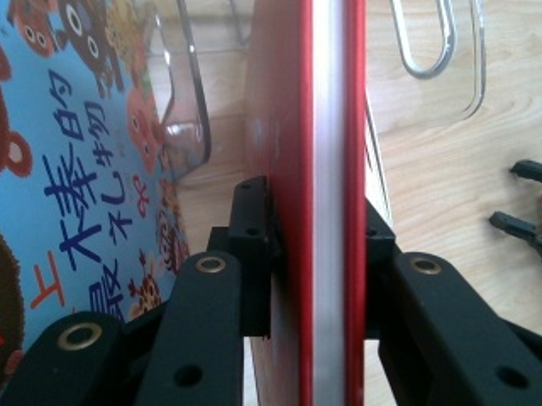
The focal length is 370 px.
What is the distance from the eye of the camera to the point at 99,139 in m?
0.155

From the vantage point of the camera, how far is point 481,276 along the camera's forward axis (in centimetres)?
41.5

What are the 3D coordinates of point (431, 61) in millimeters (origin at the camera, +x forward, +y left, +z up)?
(395, -170, 150)

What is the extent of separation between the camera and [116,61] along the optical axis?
0.199m

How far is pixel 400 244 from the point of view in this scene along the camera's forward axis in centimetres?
37.2

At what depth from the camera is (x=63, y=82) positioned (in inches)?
5.28

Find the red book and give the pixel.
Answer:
(331, 170)

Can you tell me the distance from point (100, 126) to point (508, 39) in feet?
1.588

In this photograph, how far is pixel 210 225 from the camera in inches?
11.64

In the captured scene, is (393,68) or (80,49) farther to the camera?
(393,68)

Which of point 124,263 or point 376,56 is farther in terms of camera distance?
point 376,56

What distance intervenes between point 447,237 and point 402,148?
11.0 centimetres

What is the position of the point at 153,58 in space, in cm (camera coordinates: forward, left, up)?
(28.2, 9.2, 11.3)

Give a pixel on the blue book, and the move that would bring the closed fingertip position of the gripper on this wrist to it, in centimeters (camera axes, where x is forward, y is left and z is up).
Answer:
[26,170], offset (-1.0, 7.5, 1.1)

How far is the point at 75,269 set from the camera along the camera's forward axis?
11.7cm

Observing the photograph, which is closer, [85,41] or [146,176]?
[85,41]

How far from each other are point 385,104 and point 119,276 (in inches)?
12.20

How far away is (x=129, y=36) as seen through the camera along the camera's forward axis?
238 millimetres

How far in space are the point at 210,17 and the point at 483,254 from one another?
0.374 m
